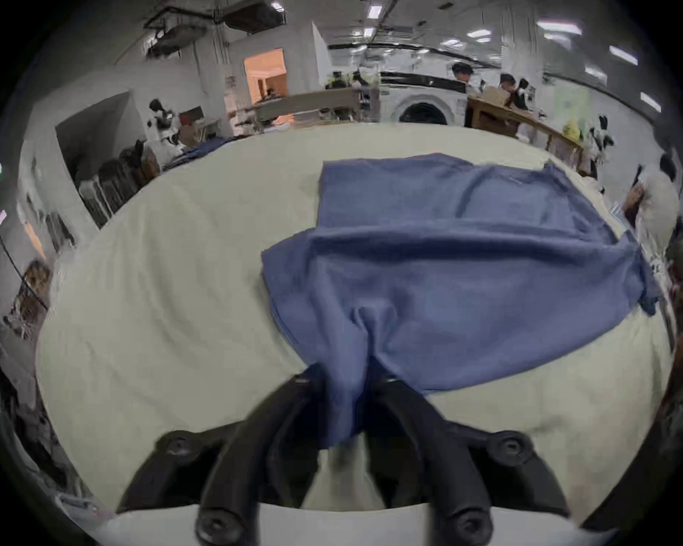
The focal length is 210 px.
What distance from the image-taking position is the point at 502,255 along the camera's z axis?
176 mm

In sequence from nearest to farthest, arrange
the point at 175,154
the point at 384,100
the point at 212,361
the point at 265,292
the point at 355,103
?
the point at 212,361, the point at 265,292, the point at 384,100, the point at 355,103, the point at 175,154

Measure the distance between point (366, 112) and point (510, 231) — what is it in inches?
57.58

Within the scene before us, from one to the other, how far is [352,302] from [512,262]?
176 millimetres

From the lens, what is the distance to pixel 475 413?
3.39 inches

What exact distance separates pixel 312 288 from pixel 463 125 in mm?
1569

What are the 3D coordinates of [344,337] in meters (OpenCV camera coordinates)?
(0.002, 0.046, 0.143)

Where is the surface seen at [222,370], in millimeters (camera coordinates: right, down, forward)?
(-79, 65, 113)

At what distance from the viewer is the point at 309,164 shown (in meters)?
0.339

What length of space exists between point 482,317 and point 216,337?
0.210 metres

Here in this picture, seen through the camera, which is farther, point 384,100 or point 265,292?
point 384,100

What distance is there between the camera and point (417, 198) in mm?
212

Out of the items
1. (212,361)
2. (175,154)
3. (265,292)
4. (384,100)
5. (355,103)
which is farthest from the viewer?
(175,154)

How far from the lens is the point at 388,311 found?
155 mm

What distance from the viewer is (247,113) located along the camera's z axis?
104.3 centimetres

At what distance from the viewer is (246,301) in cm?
15.0

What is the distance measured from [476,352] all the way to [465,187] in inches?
7.75

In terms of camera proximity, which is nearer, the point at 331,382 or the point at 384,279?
the point at 331,382

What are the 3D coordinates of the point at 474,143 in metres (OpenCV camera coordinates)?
(0.415, -0.403, 0.477)

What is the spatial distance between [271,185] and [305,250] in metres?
0.168

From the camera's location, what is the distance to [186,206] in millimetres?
286

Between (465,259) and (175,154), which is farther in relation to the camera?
(175,154)

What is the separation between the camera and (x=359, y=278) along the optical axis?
177 millimetres
